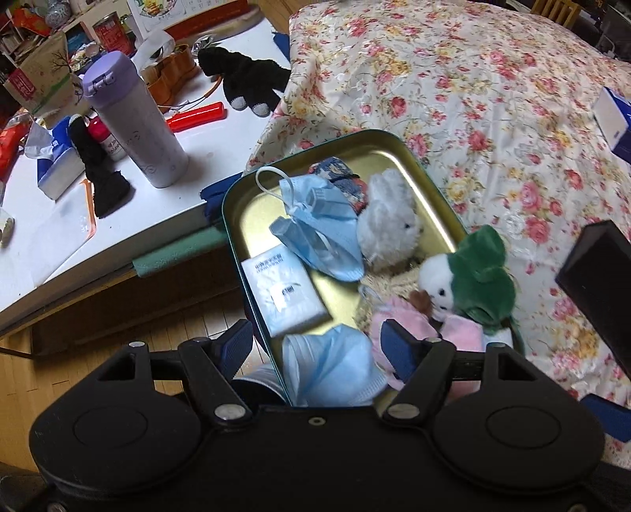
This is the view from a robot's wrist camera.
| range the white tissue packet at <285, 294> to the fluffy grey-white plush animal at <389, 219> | 10.2 centimetres. |
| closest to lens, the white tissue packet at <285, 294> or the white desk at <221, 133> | The white tissue packet. |
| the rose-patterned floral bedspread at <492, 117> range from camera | 24.3 centimetres. |
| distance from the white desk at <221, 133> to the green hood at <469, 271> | 34.5 centimetres. |
